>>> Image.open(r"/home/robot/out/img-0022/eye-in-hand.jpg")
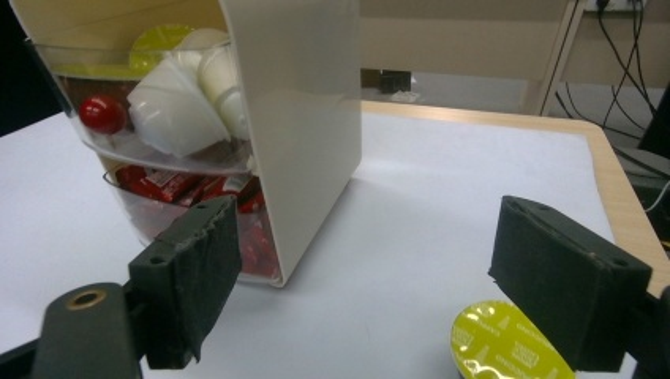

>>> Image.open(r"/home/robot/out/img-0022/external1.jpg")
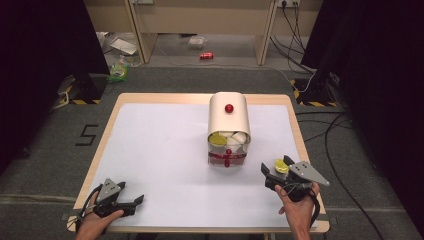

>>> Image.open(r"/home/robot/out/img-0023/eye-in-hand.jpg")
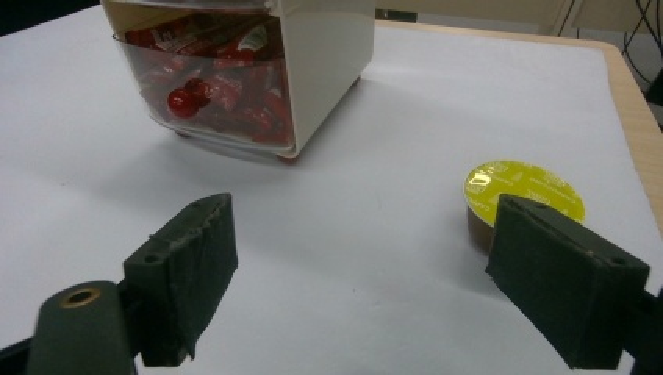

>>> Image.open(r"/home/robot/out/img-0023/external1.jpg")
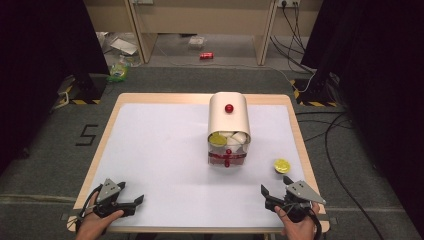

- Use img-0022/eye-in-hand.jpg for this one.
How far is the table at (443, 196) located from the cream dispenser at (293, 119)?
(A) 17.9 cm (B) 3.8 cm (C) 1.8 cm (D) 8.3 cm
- A
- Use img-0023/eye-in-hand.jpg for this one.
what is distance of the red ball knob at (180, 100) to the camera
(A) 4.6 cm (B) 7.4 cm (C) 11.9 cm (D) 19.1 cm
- D
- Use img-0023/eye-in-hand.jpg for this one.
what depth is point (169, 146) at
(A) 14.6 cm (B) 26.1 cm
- B
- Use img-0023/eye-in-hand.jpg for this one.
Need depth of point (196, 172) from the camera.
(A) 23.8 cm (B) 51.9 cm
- A
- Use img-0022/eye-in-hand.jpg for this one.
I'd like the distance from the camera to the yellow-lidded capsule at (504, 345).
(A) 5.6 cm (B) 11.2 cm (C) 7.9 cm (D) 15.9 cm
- D
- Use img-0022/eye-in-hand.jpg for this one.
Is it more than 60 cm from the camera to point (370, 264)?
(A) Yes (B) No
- B
